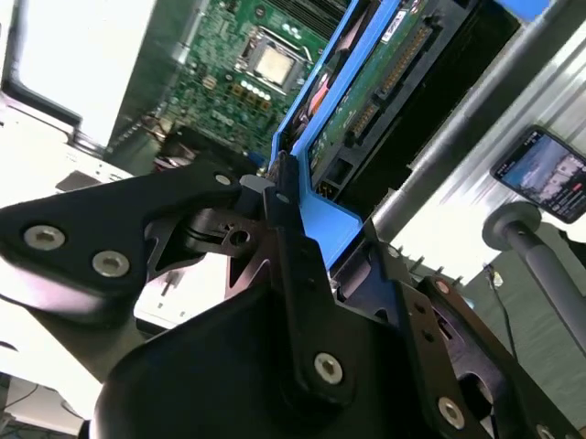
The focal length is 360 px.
Prompt: Report the depth value at the spot at pixel (x=431, y=242). In cm, please.
Response: 54.2

Prompt: What is the true 3D distance from the blue carrier near (x=323, y=211) to the spot at pixel (x=341, y=349)? In cm, please.
Response: 6.6

Prompt: Does the blue carrier near (x=323, y=211) appear deeper in the image than the spot at pixel (x=107, y=273)?
Response: yes

Prompt: Give the depth of the spot at pixel (x=221, y=209) relative to the camera. In cm, please.
Response: 10.3

Prompt: Has the spot at pixel (x=304, y=315) got more than 17 centimetres of space between it and the camera?
Response: no

Prompt: Need to know the nearer one: the spot at pixel (x=555, y=265) or the spot at pixel (x=341, y=349).
Response: spot at pixel (x=341, y=349)

